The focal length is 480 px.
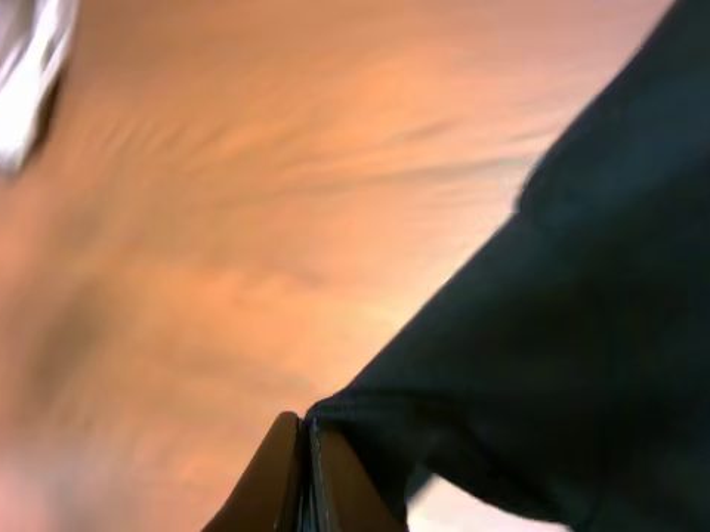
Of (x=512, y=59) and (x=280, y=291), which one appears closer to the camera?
(x=512, y=59)

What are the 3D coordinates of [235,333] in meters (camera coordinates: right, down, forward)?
(-0.098, 0.055, 0.384)

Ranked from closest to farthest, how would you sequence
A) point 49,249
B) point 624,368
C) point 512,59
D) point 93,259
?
point 624,368 → point 512,59 → point 93,259 → point 49,249

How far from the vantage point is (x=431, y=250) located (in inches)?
12.67

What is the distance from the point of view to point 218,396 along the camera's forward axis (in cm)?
38.8

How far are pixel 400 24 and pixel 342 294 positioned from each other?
0.637 feet

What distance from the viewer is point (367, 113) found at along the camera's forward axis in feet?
1.13

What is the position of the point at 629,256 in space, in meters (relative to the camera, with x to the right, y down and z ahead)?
(0.148, -0.005, 0.277)

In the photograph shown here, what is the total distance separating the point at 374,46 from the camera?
345mm

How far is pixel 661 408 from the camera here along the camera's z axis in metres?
0.27

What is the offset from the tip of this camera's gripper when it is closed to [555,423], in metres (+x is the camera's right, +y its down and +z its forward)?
(0.123, 0.055, 0.191)

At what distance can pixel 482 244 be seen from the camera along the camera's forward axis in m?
0.31

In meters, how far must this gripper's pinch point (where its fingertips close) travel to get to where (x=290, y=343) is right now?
0.27

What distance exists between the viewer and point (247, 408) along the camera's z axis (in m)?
0.38

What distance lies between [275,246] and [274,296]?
39 millimetres

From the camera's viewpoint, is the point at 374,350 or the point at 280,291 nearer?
the point at 374,350

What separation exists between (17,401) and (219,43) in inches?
17.71

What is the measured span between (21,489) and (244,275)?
389 millimetres

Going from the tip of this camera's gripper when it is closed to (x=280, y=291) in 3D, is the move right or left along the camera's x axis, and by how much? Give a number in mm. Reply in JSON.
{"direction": "left", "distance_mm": 48}

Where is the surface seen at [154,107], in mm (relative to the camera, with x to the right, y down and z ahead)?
(-190, -151, 435)

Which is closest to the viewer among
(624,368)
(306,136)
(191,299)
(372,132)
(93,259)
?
(624,368)

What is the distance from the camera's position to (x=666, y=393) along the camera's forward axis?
0.880ft

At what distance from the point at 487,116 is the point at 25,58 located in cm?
49.7

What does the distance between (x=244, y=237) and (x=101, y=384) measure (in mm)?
222

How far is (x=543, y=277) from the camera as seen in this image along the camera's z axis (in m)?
0.29

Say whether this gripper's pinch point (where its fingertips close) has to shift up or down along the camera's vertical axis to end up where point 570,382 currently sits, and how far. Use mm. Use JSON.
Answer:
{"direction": "down", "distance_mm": 31}

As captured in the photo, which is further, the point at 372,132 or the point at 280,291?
the point at 280,291
